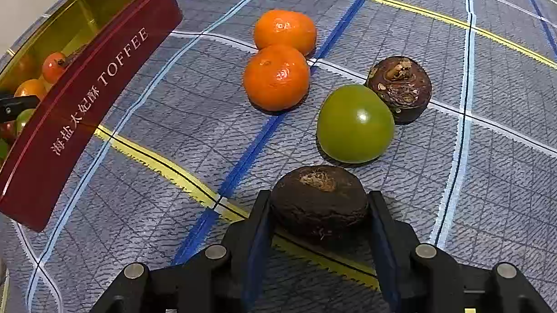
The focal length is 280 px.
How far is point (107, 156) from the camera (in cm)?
14.3
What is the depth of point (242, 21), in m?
0.220
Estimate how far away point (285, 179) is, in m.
0.112
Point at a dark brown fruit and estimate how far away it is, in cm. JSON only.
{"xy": [320, 200], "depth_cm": 10.0}
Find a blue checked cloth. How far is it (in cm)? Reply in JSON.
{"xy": [526, 114], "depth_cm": 15.6}
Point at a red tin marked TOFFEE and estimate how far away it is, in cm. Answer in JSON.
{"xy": [88, 100], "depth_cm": 14.7}
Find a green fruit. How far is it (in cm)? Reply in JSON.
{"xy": [355, 124], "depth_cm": 11.9}
